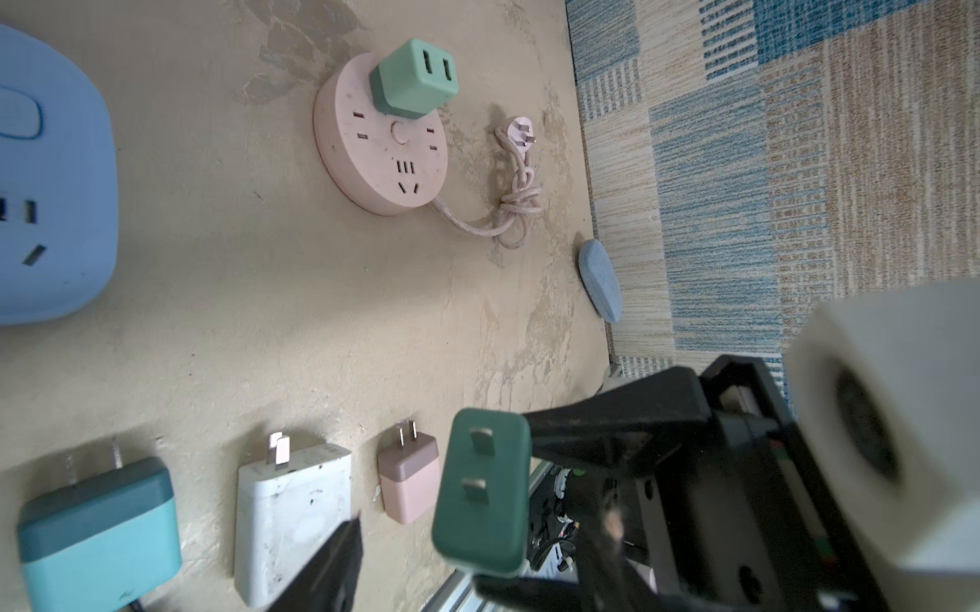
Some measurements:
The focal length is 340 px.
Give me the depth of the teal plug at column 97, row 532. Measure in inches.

Seen from the camera, the teal plug at column 97, row 532 lies at a depth of 5.1 in.

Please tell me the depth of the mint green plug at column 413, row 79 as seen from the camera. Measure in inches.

The distance from the camera to the mint green plug at column 413, row 79 is 8.5 in.

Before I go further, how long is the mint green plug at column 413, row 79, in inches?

From one end to the other, the mint green plug at column 413, row 79 is roughly 2.4 in.

